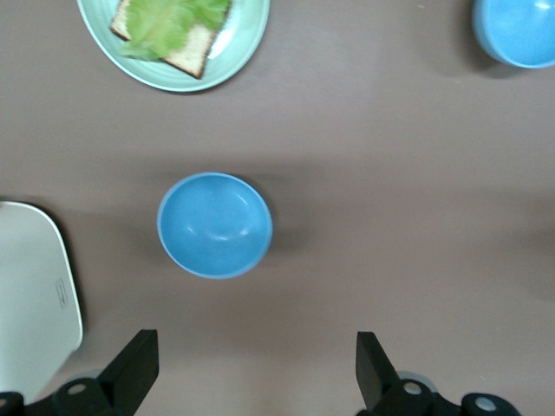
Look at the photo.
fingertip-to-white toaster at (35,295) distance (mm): 345
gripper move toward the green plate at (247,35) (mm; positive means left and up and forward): [28, 244, 241]
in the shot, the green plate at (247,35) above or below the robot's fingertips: above
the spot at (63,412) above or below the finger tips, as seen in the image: below
